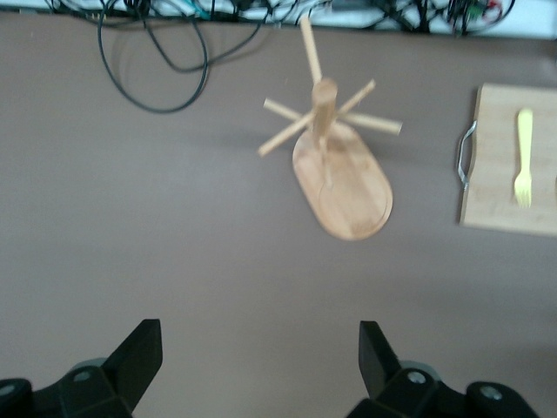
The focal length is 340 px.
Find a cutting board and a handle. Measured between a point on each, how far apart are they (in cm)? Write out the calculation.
Cutting board: pixel (490, 206), depth ~ 57.0 cm
Handle: pixel (525, 115), depth ~ 55.5 cm
Offset in the image plane ~ 15.9 cm
Depth offset = 57.0 - 55.5 = 1.5 cm
Straight-line distance = sqrt(offset in the image plane**2 + depth offset**2) = sqrt(15.9**2 + 1.5**2) = 16.0 cm
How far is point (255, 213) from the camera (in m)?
0.627
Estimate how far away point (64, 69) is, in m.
0.659
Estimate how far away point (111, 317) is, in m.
0.658
